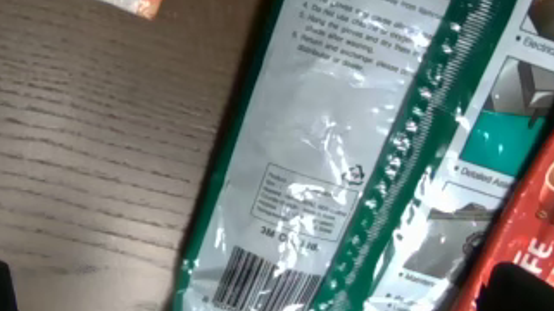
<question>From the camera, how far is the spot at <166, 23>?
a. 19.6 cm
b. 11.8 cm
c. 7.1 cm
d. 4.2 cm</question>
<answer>a</answer>
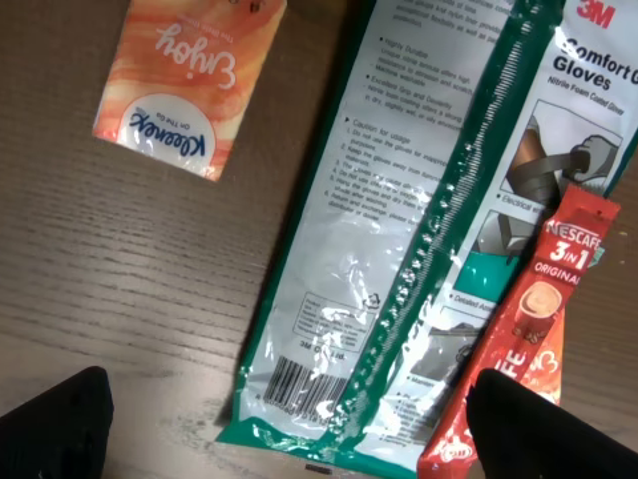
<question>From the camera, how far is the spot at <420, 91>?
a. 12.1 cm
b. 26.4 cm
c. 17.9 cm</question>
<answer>c</answer>
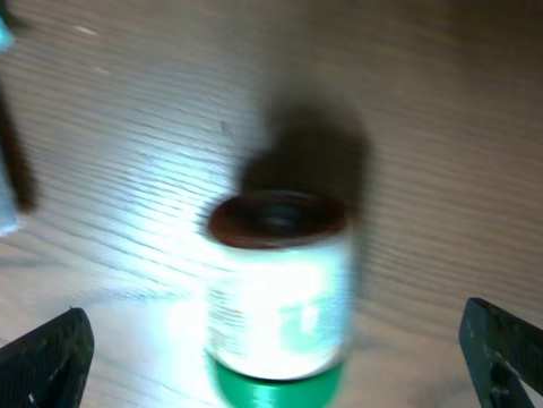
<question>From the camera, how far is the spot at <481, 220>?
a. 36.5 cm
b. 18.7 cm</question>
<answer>b</answer>
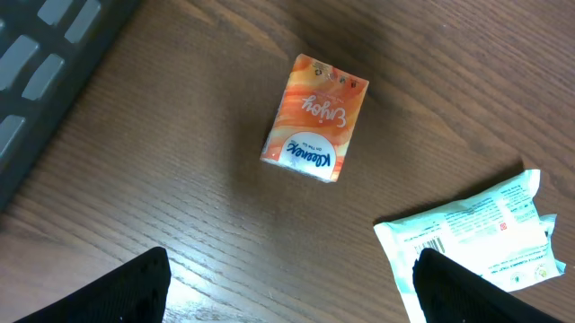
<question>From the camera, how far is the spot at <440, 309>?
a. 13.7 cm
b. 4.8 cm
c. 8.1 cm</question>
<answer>c</answer>
